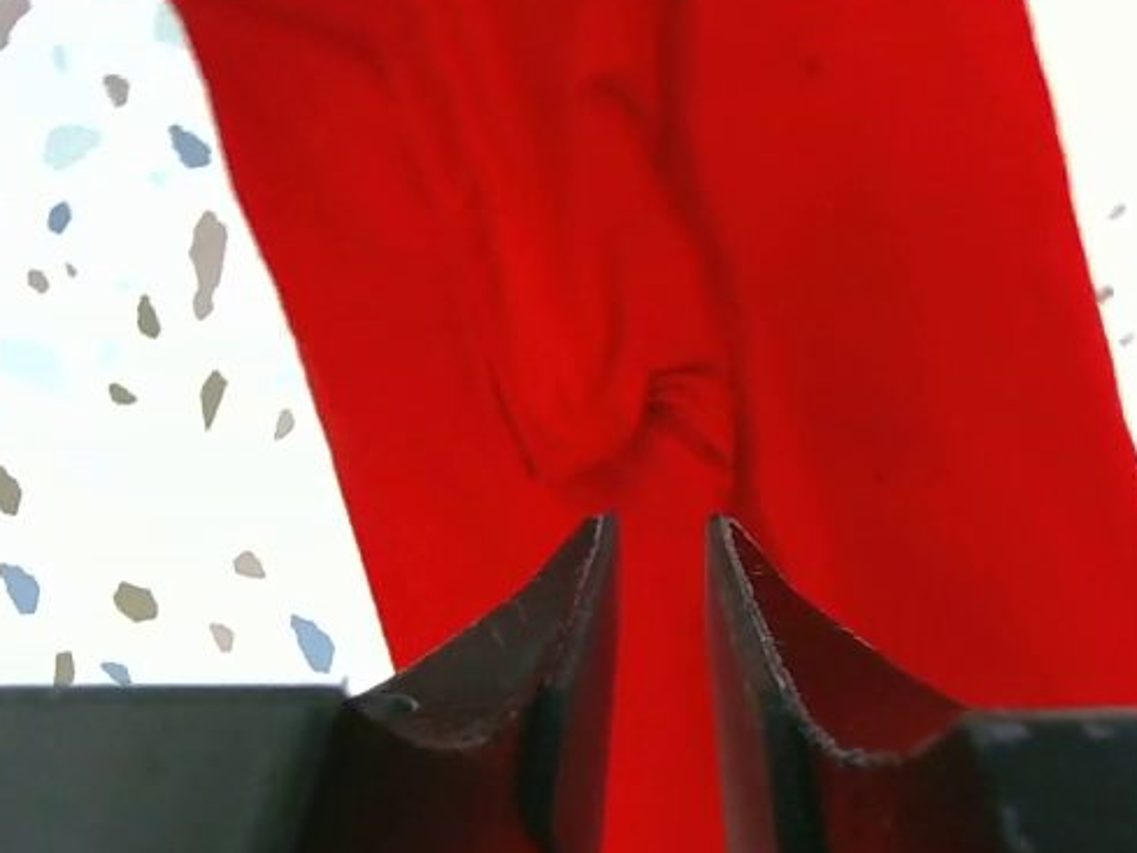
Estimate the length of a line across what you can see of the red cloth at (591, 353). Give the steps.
Actual size: about 20.3 cm
Opposite edges: (330, 444), (1068, 188)
Apparent size = sqrt((1068 - 330)^2 + (444 - 188)^2) = 781 px
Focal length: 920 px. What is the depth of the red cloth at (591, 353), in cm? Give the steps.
Distance = focal length * actual size / apparent size = 920 * 20.3 / 781 = 23.9 cm
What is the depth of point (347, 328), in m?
0.25
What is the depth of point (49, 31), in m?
0.27
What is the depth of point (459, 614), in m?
0.26
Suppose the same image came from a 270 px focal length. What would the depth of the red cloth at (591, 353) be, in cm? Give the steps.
Distance = focal length * actual size / apparent size = 270 * 20.3 / 781 = 7.0 cm
